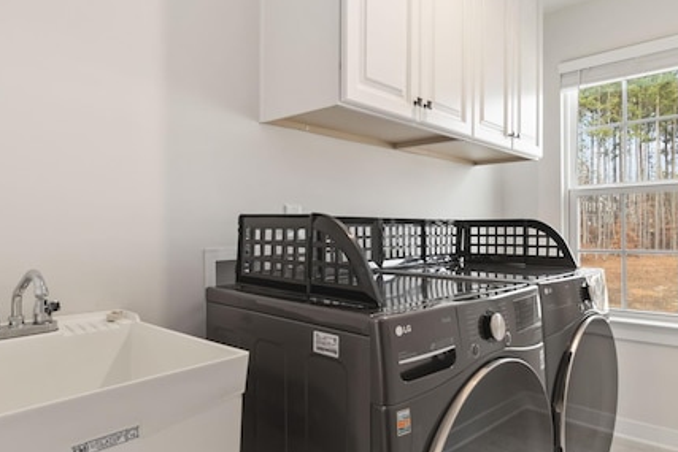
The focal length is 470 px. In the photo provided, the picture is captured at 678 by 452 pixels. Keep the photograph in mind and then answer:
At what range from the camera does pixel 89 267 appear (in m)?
1.27

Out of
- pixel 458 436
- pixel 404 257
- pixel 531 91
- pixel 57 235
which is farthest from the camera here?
pixel 531 91

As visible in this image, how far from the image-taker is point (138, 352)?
1.11m

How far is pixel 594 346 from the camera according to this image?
154cm

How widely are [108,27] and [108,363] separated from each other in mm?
895

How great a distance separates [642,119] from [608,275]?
930 mm

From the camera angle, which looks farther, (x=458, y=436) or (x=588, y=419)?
(x=588, y=419)

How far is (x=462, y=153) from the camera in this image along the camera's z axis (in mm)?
2406

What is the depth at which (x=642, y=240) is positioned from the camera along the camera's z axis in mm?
2655

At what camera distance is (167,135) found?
1439mm

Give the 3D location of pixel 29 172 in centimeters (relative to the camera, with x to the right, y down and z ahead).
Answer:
(-75, -13, 118)

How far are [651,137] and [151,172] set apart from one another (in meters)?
2.67

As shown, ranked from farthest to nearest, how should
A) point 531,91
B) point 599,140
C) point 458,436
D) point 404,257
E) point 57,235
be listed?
point 599,140, point 531,91, point 404,257, point 57,235, point 458,436

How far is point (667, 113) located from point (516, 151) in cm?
106

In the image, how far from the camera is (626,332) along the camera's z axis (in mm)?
2616

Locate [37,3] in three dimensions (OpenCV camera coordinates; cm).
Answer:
(-73, -54, 120)

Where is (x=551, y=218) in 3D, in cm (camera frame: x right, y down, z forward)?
(138, -5, 297)

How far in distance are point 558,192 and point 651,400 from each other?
1.31 meters

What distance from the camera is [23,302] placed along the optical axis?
3.78ft

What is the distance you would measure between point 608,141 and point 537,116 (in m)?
0.71

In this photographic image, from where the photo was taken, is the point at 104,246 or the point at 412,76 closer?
the point at 104,246

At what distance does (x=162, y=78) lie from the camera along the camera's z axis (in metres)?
1.43
